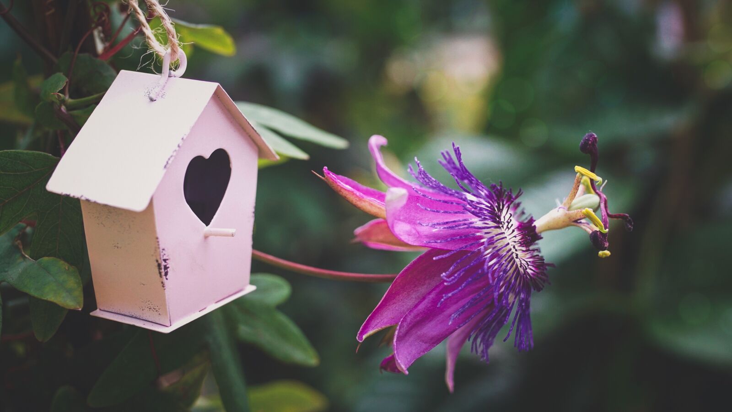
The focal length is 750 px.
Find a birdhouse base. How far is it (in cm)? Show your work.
Pixel: (175, 324)
Edge pixels: (91, 315), (255, 287)
Size in pixels = √((255 − 91)² + (315 − 287)²) = 166 px
Real size ≈ 5.2 cm
Depth = focal length × real size ÷ size in pixels = 750 × 5.2 ÷ 166 = 23.5 cm
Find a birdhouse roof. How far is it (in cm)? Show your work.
Pixel: (138, 138)
Edge pixels: (48, 189), (224, 92)
Size in pixels = √((224 − 48)² + (189 − 92)²) = 201 px
Real size ≈ 5.9 cm
Depth = focal length × real size ÷ size in pixels = 750 × 5.9 ÷ 201 = 22.0 cm
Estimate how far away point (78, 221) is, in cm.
23.4
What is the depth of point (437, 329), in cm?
23.4
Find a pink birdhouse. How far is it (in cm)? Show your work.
Pixel: (164, 200)
Edge pixels: (158, 77), (167, 330)
Size in pixels = √((167 − 158)² + (330 − 77)²) = 253 px
Real size ≈ 7.7 cm
Depth = focal length × real size ÷ size in pixels = 750 × 7.7 ÷ 253 = 22.8 cm
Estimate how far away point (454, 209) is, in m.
0.243
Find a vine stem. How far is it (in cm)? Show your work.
Pixel: (320, 271)
Edge pixels: (252, 257), (392, 280)
Size in pixels = √((392 − 252)² + (280 − 257)²) = 142 px
Real size ≈ 5.0 cm
Depth = focal length × real size ÷ size in pixels = 750 × 5.0 ÷ 142 = 26.4 cm
